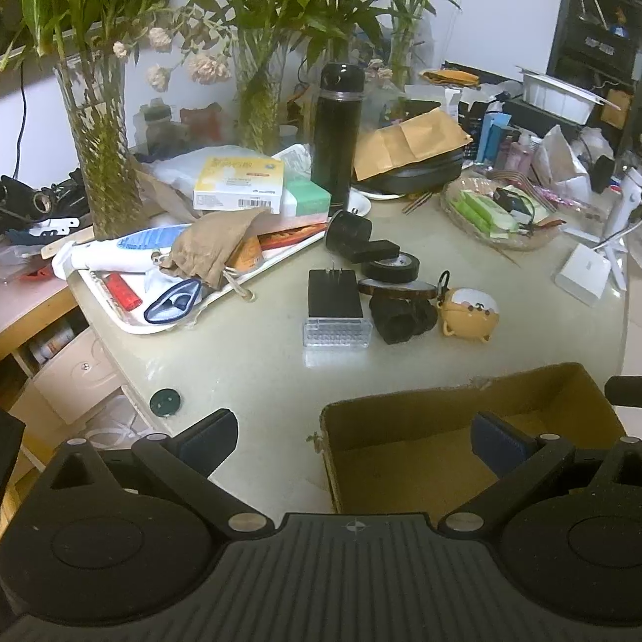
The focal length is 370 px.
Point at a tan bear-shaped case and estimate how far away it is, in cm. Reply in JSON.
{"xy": [469, 314], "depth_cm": 37.3}
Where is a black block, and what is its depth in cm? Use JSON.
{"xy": [403, 319], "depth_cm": 36.6}
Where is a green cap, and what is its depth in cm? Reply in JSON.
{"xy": [164, 401], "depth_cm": 29.9}
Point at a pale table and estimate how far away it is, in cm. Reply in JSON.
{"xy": [260, 376], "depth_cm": 34.2}
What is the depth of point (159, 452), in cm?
8.4
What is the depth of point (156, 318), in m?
0.33
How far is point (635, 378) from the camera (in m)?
0.17
